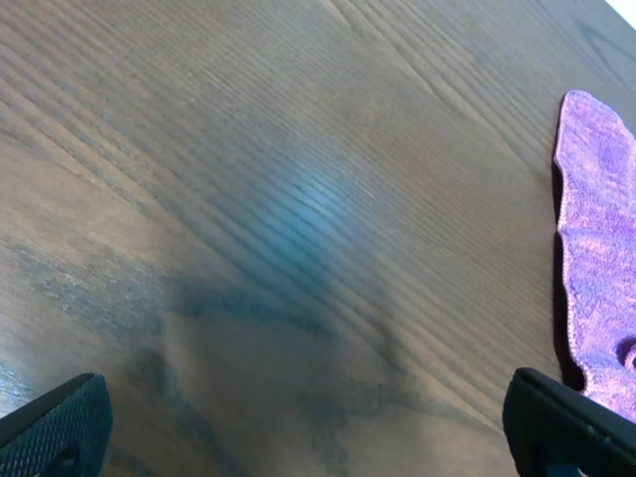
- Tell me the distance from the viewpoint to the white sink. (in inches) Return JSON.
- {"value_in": null}
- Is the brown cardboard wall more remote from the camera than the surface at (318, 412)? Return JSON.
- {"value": null}
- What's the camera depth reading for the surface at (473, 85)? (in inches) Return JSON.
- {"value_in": 12.4}
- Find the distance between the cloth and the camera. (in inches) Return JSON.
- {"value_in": 13.1}
